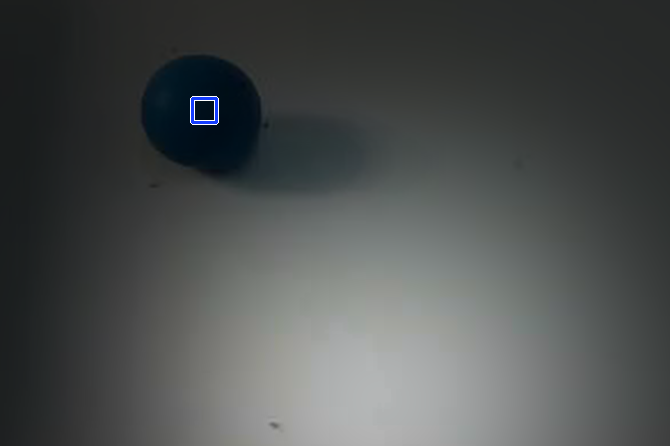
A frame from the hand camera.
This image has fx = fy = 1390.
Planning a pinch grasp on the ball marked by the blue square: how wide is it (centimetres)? 4.1 cm
